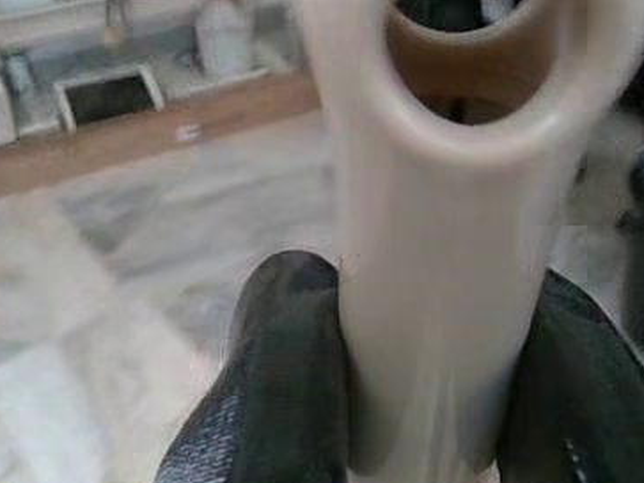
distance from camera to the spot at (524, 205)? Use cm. 6.3 centimetres
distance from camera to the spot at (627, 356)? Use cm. 7.4 centimetres
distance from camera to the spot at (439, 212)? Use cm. 6.2 centimetres
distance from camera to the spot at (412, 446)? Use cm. 8.3 centimetres
